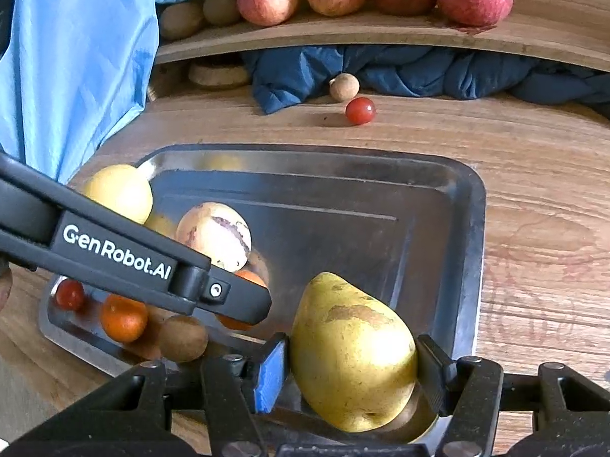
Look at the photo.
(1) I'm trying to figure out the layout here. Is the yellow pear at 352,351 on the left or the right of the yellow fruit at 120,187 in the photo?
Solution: right
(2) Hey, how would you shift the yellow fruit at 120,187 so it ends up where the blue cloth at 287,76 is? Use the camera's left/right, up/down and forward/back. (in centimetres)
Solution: right by 10.9 cm, then up by 12.6 cm, then forward by 10.2 cm
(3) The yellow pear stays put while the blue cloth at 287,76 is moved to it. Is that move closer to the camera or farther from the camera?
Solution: closer
